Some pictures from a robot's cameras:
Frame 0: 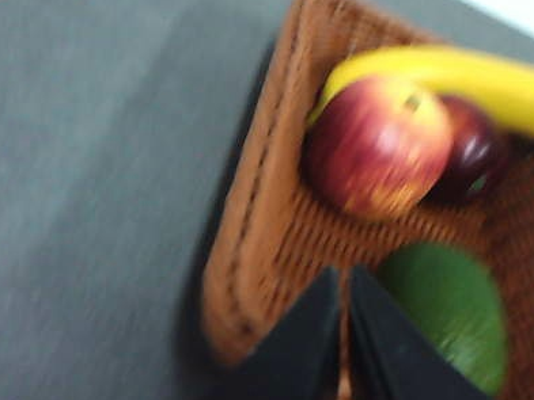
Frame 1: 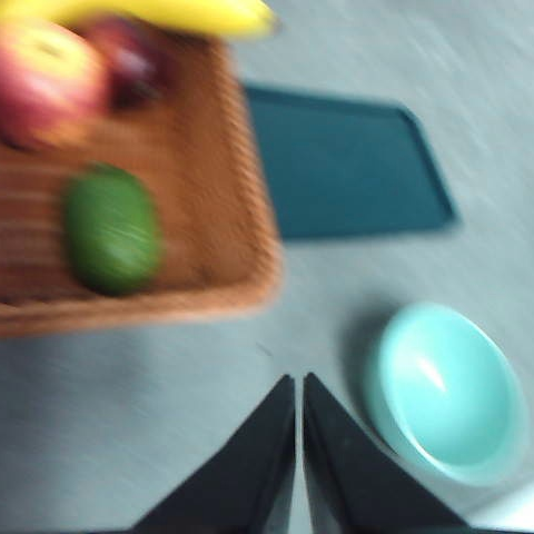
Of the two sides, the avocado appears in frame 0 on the right.
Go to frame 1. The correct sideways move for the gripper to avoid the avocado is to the right.
